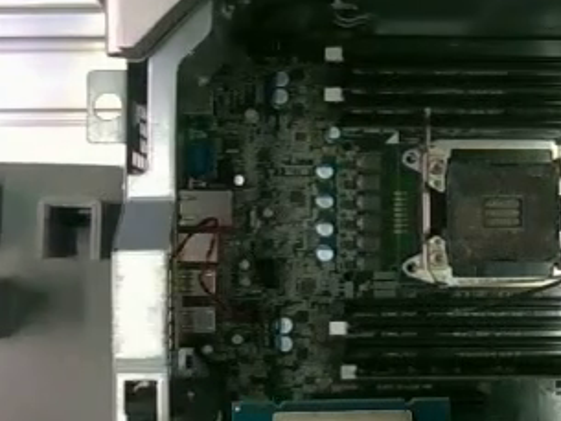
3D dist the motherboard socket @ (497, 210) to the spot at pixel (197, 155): 15.6 cm
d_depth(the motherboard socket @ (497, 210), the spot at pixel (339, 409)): 22.2 cm
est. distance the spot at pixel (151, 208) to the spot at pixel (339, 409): 10.9 cm
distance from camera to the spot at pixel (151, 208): 23.5 cm
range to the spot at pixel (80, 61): 39.4 cm
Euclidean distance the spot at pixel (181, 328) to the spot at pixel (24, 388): 9.6 cm
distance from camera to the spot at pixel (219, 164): 37.7 cm
